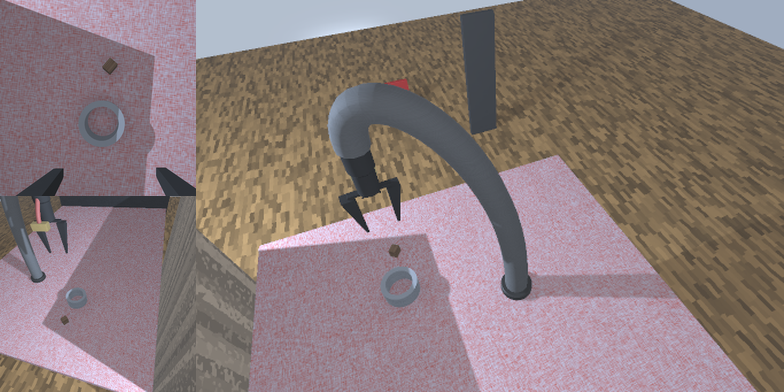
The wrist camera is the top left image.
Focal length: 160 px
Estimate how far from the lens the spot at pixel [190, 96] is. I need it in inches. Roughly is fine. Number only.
15
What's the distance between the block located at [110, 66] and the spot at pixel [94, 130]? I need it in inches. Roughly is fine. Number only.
6
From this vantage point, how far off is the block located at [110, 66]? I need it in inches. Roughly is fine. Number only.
15
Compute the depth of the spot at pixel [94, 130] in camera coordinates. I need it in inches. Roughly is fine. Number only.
16
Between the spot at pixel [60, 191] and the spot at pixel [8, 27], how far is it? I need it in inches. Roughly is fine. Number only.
17
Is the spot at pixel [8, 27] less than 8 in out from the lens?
no
